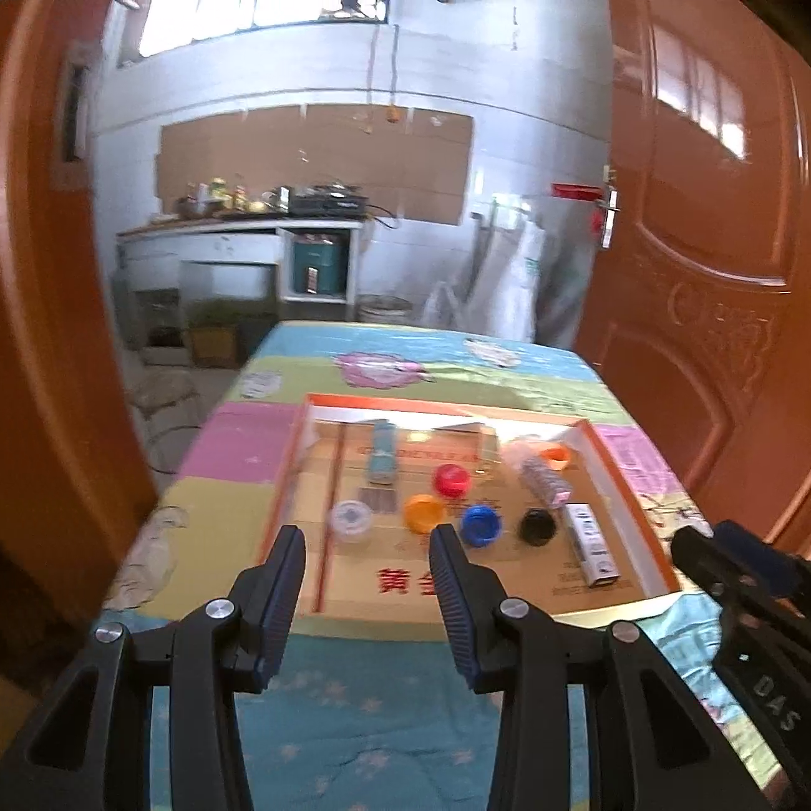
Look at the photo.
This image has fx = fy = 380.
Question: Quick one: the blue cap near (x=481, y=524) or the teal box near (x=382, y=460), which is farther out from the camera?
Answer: The teal box

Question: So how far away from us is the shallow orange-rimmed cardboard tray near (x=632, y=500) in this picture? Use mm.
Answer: Around 275 millimetres

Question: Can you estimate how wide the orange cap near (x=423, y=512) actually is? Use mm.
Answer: Around 33 millimetres

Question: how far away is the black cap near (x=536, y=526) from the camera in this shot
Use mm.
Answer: Around 268 millimetres

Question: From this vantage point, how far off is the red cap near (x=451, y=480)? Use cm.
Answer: Around 30.2 centimetres

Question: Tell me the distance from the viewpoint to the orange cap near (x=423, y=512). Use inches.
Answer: Around 10.9 inches

